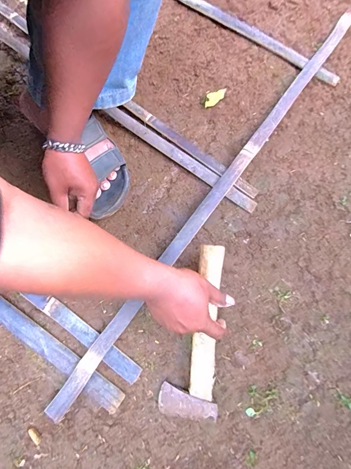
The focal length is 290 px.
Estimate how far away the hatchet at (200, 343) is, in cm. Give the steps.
Edges: (201, 246), (192, 419)
Physical size ≈ 27.8 cm
Size in the image = sqrt((201 - 192)^2 + (419 - 246)^2) = 173 px
Distance = focal length * physical size / size in the image = 290 * 27.8 / 173 = 46.6 cm
